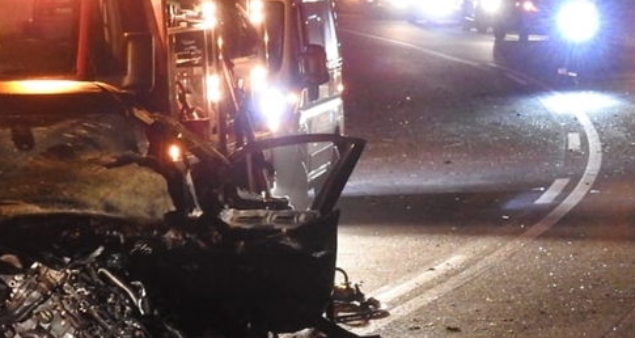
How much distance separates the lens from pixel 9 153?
8.29m

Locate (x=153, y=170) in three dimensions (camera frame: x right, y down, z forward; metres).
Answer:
(-0.78, 0.01, 8.47)

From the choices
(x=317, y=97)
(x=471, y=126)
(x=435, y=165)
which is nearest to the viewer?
(x=317, y=97)

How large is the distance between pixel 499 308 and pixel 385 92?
18.6 metres

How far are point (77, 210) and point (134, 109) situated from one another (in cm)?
85

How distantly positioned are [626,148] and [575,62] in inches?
604

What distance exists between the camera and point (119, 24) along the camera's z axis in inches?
416

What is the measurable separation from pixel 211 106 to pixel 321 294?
416 centimetres

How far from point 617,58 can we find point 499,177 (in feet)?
62.7

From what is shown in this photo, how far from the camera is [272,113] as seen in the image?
44.8 ft

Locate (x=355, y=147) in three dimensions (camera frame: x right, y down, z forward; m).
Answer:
(0.19, -0.11, 8.84)

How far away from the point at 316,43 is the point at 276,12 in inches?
50.6

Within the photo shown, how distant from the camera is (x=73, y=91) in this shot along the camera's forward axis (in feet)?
28.5

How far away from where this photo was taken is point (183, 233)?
7961mm

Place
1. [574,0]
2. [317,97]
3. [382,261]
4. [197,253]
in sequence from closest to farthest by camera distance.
[197,253]
[382,261]
[317,97]
[574,0]

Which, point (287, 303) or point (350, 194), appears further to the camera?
point (350, 194)

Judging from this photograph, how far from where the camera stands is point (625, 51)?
37607 mm

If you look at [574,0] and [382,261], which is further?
[574,0]

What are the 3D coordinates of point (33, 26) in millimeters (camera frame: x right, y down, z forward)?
(-1665, -833, 10394)

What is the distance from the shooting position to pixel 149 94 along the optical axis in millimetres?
10235

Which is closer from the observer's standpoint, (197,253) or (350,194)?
(197,253)

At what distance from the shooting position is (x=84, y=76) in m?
10.1

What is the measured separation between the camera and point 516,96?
27.0 m
